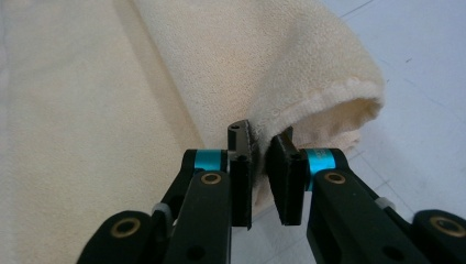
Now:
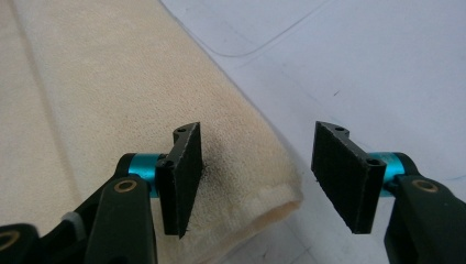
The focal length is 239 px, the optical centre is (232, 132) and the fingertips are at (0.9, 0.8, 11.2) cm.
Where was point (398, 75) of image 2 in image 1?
out of view
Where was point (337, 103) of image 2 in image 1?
[410, 69]
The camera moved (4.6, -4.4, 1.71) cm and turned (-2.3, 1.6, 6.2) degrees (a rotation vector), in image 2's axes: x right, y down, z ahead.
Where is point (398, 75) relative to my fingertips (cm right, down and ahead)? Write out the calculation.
Same point in image 1: out of view, so can't triangulate
Depth by eye: about 14.3 cm
Right of the camera: about 10.1 cm
Down from the camera: about -3.5 cm
From the fingertips = (right, down, depth) - fingertips = (10.1, -3.5, 14.3) - (0.9, 0.8, 11.2) = (9.2, -4.3, 3.1) cm
Would the fingertips close on that exact spot? no
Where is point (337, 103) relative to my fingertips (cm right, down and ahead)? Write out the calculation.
Same point in image 1: (410, 69)
Lens distortion: small
With the camera's turn undone = (410, 69) rotated by (2.3, -1.6, -6.2) degrees = (394, 42)
Disparity in y = 42 - 103 = -61 px
Pixels from centre = 42 - 132 = -90 px
Depth = (focal length * move down - pixels from centre * move ahead) / disparity = (239 * (-4.4) - (-90) * 1.71) / (-61) = (-1051.6 - (-153.9)) / (-61) = -897.7 / (-61) = 14.7 cm
Right of the camera = (x - centre x) * depth / focal length = (337 - 232) * 14.7 / 239 = 6.5 cm
Down from the camera = (y - centre y) * depth / focal length = (103 - 132) * 14.7 / 239 = -1.8 cm
From the fingertips = (right, down, depth) - fingertips = (6.5, -1.8, 14.7) - (0.9, 0.8, 11.2) = (5.6, -2.6, 3.5) cm
Would the fingertips close on that exact spot? no
